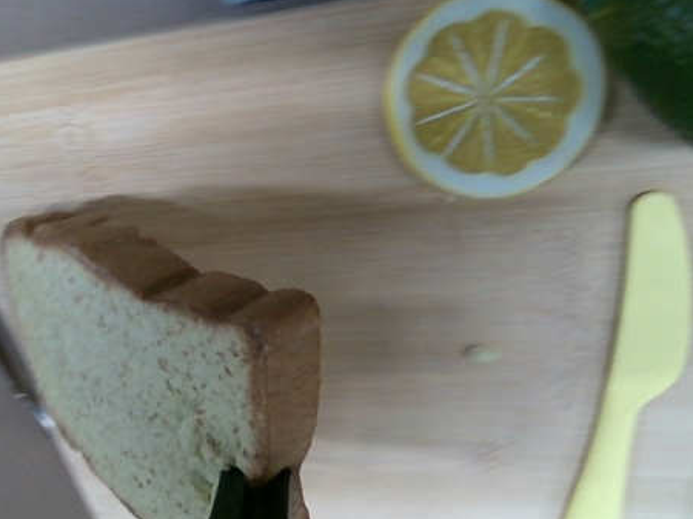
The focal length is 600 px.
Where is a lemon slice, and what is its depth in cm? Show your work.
Pixel: (496, 85)
Endpoints: (385, 91), (604, 91)
Span in the image = 604 − 385 = 219 px
Actual span ≈ 5.9 cm
Depth = focal length × actual span ÷ span in the image = 600 × 5.9 ÷ 219 = 16.2 cm
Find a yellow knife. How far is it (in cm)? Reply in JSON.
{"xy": [650, 354], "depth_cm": 19.8}
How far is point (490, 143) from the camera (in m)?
0.172
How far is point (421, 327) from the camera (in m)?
0.214
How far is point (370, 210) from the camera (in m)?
0.194
